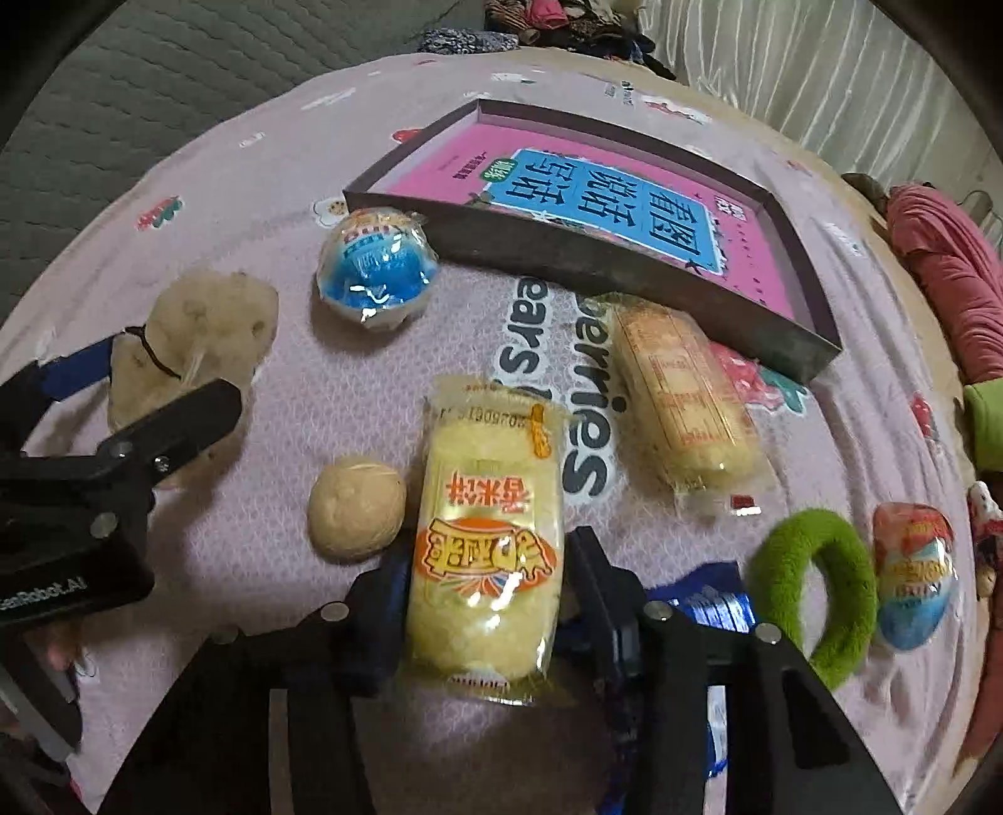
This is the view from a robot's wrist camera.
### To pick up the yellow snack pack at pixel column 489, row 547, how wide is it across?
0.038 meters

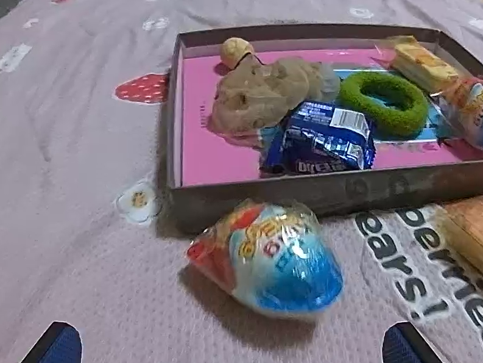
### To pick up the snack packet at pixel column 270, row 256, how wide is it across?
0.063 meters

